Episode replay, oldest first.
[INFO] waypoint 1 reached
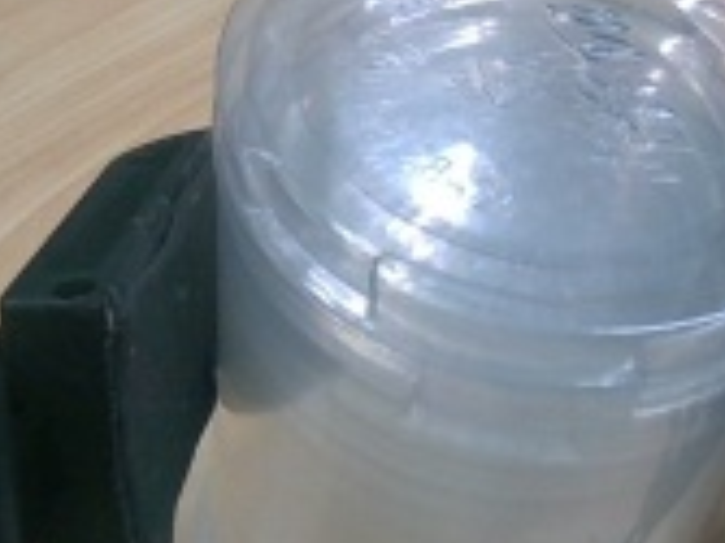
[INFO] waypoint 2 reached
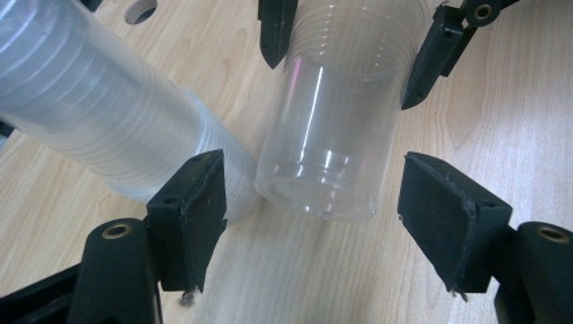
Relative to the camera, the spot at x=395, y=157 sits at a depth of 21.9 centimeters.
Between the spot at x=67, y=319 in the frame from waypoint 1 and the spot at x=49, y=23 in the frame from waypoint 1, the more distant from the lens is the spot at x=49, y=23 in the frame from waypoint 1.
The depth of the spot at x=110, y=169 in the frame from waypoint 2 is 13.6 centimeters.
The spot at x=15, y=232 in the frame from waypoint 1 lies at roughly 30.2 centimeters from the camera.
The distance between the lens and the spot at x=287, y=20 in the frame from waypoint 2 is 12.7 centimeters.
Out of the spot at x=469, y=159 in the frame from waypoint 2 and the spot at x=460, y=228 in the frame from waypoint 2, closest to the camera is the spot at x=460, y=228 in the frame from waypoint 2.
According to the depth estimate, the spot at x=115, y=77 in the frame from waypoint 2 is 11.5 centimeters from the camera.
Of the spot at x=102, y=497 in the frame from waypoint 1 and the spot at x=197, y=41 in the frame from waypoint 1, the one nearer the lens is the spot at x=102, y=497 in the frame from waypoint 1.
